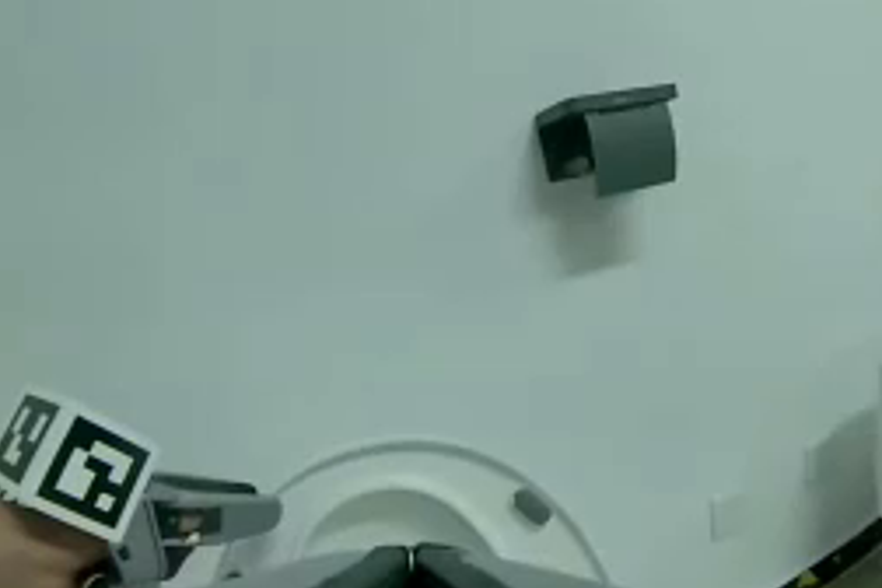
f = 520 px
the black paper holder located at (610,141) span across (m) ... 0.129
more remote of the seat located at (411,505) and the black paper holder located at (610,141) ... black paper holder
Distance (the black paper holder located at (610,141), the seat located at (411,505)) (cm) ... 48.6
